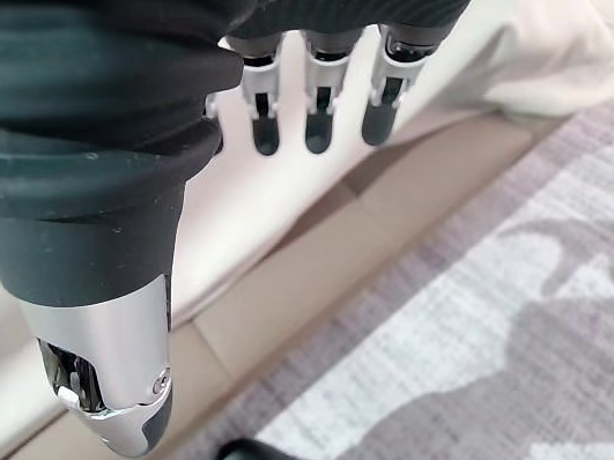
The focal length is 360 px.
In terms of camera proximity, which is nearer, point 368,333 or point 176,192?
point 176,192

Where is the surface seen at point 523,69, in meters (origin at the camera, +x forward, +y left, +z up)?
(0.407, -0.218, 0.163)

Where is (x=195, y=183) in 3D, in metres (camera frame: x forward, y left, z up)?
(0.272, 0.085, 0.036)

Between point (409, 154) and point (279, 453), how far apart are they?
43.5 centimetres

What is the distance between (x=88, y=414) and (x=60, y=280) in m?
0.03

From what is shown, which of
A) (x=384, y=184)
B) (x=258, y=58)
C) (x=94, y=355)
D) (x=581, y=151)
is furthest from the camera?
(x=581, y=151)

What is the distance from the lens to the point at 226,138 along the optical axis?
273 mm

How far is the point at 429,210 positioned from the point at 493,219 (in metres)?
0.35

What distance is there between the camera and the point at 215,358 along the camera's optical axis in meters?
0.32

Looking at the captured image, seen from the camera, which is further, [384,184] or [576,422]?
[576,422]

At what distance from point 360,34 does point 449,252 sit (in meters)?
0.60

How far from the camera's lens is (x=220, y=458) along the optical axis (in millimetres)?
498

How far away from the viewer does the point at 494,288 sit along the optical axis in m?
0.64

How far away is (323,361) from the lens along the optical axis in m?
0.56

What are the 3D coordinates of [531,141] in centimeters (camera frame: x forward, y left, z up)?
(48.8, -27.3, 10.8)

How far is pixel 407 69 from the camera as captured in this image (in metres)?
0.14

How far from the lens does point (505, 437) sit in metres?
0.54

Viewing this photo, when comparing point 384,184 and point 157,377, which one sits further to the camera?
point 384,184

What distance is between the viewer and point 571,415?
555 millimetres

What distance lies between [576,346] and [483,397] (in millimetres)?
173

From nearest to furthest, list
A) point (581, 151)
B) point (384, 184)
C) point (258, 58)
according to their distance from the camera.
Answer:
point (258, 58)
point (384, 184)
point (581, 151)

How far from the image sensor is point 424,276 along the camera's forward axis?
2.097 feet

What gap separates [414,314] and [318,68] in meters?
0.54
